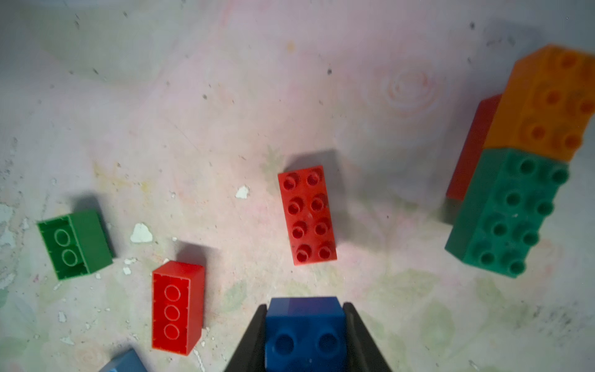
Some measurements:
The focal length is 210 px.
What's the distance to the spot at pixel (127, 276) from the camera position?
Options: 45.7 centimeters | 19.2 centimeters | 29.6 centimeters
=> 19.2 centimeters
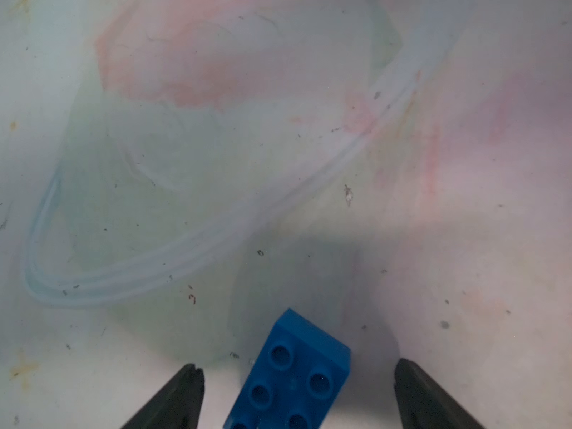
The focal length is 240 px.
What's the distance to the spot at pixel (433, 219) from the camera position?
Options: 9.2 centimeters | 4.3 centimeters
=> 9.2 centimeters
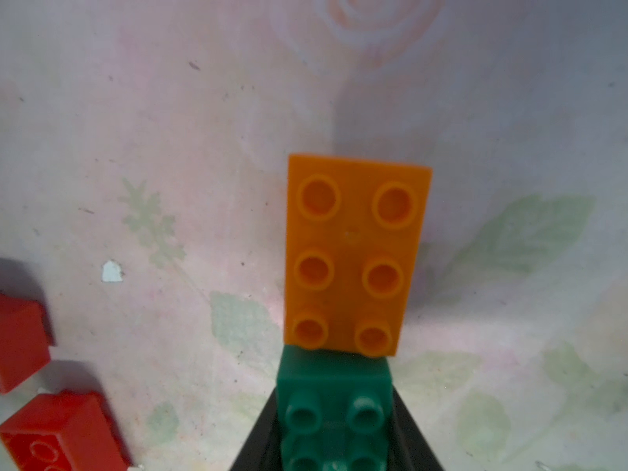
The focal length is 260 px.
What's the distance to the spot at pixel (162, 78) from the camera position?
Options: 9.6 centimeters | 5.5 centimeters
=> 9.6 centimeters
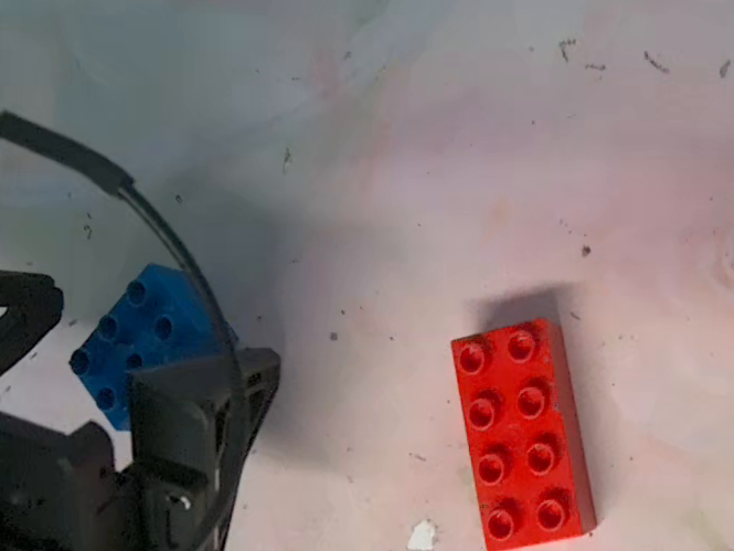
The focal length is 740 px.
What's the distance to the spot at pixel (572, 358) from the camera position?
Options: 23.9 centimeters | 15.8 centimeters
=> 23.9 centimeters
